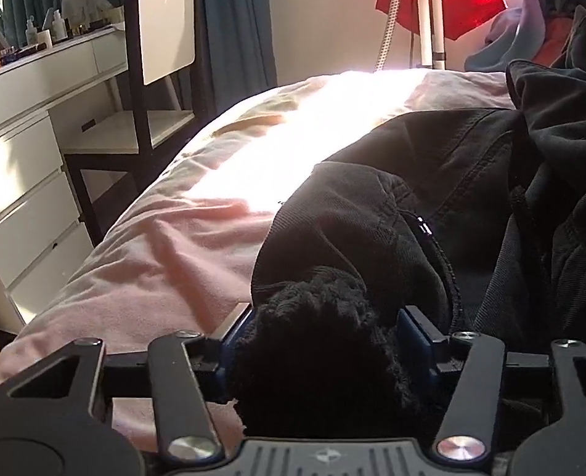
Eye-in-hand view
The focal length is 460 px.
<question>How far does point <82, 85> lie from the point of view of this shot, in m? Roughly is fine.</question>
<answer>1.25 m</answer>
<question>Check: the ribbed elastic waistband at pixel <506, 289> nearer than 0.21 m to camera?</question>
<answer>no</answer>
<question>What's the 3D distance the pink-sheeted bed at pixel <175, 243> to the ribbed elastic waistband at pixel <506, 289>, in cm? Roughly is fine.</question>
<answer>26 cm</answer>
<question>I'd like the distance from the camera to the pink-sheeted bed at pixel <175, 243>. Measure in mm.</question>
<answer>376 mm</answer>
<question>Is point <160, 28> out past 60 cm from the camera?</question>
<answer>yes</answer>
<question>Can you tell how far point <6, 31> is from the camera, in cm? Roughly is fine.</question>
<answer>125 cm</answer>
